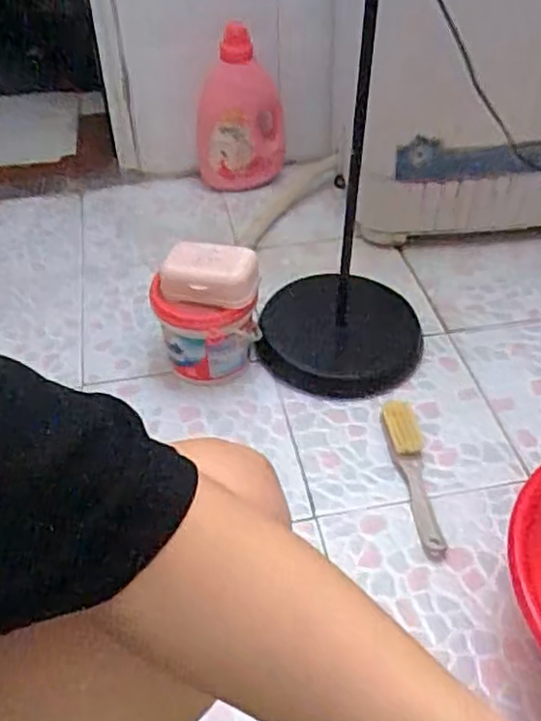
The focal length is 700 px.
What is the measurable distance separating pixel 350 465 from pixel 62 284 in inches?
24.60

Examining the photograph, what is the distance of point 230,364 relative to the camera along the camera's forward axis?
1.051m

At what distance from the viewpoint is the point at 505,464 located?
964 mm

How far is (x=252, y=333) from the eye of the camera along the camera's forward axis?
104.2 centimetres

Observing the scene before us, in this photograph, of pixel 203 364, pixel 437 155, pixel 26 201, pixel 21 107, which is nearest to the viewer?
pixel 203 364

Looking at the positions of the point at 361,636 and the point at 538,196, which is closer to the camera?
the point at 361,636

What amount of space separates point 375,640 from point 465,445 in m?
0.739

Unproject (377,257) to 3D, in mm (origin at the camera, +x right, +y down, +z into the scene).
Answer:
(205, -196, 1334)

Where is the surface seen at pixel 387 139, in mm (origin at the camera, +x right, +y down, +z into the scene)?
(195, -367, 1154)

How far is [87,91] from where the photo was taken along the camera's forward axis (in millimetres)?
1531

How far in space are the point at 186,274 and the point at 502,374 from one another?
504 mm

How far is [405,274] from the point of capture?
120.9 cm

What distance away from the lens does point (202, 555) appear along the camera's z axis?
0.312 meters

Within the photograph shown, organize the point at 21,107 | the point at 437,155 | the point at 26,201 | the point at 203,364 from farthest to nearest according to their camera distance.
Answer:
1. the point at 21,107
2. the point at 26,201
3. the point at 437,155
4. the point at 203,364

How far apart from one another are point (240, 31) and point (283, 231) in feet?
1.197

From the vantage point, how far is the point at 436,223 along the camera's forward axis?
1.237 metres

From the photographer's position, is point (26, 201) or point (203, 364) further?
point (26, 201)

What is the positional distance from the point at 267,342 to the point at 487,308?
38.5 centimetres

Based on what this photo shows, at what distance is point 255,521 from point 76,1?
119.2cm

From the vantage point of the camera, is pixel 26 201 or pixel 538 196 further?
pixel 26 201

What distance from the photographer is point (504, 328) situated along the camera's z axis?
114.2 cm

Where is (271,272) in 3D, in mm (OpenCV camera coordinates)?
(2, -169, 1333)

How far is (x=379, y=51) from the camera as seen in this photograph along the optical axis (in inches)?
39.97
